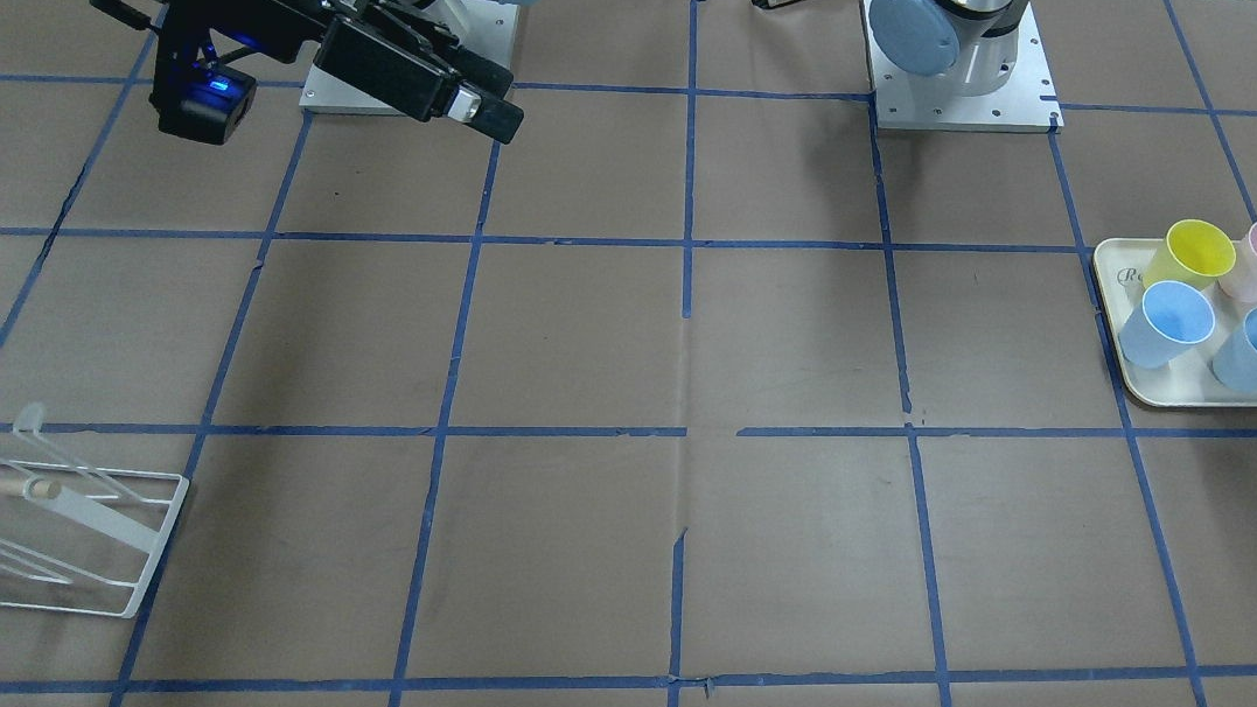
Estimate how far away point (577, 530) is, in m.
0.796
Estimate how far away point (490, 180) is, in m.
1.001
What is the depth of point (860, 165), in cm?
104.2
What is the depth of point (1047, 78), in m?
1.119
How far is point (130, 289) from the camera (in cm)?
90.5
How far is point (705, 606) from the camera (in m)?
0.765
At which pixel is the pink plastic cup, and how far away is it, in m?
(1254, 275), 0.911 m
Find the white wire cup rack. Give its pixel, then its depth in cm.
(75, 537), 76.9 cm
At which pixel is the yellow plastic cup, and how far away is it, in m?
(1194, 252), 0.944 m
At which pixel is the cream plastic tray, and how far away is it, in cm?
(1199, 313), 86.8 cm
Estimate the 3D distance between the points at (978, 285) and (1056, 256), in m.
0.113
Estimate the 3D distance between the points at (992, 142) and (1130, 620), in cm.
60.0
